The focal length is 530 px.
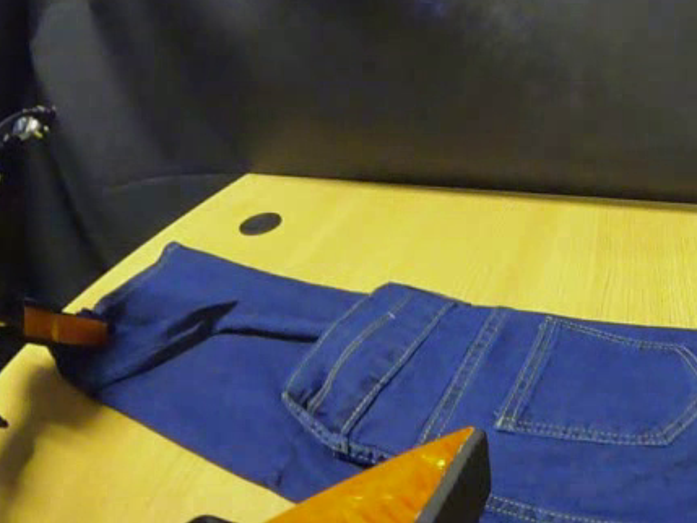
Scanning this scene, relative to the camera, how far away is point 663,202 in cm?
50.6

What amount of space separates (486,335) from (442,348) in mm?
33

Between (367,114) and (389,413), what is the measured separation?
42.9cm

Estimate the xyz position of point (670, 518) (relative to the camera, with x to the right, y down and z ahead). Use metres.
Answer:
(0.137, 0.155, 0.195)

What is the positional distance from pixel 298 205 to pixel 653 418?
535 millimetres

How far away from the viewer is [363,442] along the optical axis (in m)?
0.30

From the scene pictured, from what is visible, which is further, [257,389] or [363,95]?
[363,95]

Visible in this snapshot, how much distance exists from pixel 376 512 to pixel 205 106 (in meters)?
0.74

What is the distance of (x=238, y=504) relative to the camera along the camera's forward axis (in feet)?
1.03

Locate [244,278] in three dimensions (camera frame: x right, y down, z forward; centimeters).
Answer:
(-10.7, 2.0, 51.3)

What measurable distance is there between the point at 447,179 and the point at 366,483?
1.782ft

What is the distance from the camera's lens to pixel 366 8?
530mm

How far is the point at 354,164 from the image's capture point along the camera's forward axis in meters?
0.68

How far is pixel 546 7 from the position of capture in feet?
1.43

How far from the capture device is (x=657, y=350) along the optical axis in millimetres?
299

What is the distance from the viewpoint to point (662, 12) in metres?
0.38

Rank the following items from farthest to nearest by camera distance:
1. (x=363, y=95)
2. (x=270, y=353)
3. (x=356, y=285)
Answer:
(x=363, y=95) > (x=356, y=285) > (x=270, y=353)

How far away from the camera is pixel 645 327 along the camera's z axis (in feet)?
1.07

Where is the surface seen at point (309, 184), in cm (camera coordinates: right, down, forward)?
(-6.0, -11.8, 73.9)

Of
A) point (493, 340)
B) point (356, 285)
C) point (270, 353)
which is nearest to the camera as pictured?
point (493, 340)

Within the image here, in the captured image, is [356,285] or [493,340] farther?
[356,285]

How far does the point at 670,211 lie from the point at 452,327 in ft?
1.09
